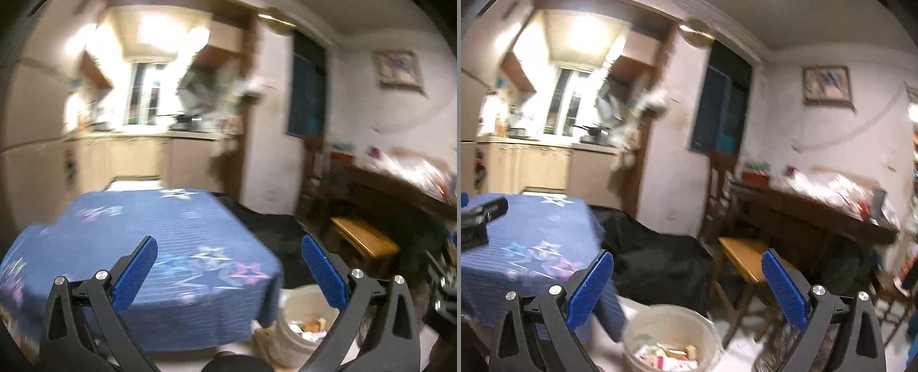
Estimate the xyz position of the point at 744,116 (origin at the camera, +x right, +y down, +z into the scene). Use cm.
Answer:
(66.2, -84.2, 208.6)

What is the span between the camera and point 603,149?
4.671ft

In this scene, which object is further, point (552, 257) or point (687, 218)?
point (687, 218)

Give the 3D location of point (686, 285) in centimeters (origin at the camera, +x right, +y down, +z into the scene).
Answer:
(-1.6, 53.9, 90.9)

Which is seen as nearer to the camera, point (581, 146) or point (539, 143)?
point (581, 146)

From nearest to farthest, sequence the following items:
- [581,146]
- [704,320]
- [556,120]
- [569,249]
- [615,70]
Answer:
[569,249] → [704,320] → [581,146] → [615,70] → [556,120]

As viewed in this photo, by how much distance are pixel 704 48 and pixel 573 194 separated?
1800 millimetres

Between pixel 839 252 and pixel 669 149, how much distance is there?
4.798ft

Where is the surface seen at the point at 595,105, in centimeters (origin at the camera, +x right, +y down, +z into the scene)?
(-175.3, -154.2, 295.1)

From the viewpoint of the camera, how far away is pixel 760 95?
206.0cm

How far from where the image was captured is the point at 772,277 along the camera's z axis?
0.322 ft

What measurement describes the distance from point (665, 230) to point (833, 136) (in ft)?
6.120

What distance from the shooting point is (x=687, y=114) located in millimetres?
1502

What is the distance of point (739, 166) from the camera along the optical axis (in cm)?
204.5

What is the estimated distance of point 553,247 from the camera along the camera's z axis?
12.75 inches

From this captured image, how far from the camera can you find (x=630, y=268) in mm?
873

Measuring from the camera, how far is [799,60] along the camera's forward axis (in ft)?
5.248

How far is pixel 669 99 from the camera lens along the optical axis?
1372mm

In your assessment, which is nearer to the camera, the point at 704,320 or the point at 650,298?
the point at 704,320

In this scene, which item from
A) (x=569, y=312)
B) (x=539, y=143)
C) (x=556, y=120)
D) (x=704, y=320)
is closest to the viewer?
(x=569, y=312)

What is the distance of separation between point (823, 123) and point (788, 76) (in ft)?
2.603

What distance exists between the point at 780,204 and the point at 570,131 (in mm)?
3545

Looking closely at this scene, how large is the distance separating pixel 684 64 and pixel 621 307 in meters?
1.711
